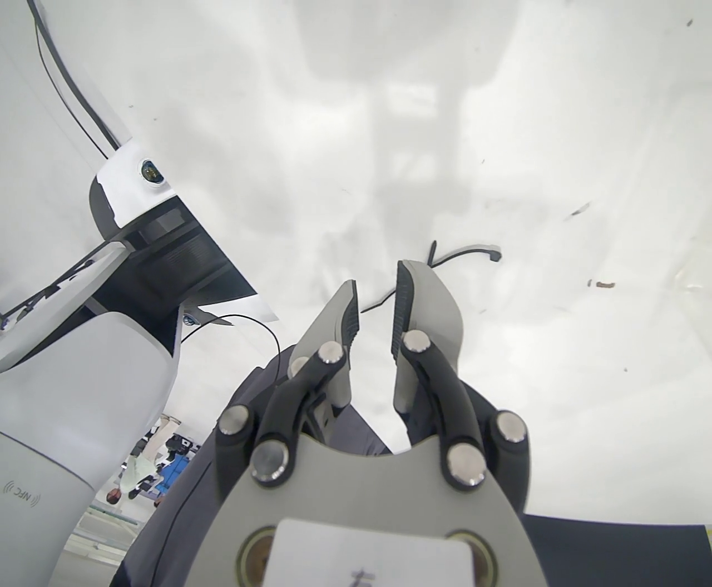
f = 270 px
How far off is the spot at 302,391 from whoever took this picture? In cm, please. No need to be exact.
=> 7 cm
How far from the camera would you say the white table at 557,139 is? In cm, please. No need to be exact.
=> 9 cm
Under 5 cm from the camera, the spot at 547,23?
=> No
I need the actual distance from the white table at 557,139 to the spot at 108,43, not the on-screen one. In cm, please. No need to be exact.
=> 20 cm
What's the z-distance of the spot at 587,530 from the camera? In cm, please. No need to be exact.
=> 41 cm
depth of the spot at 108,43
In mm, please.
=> 102 mm
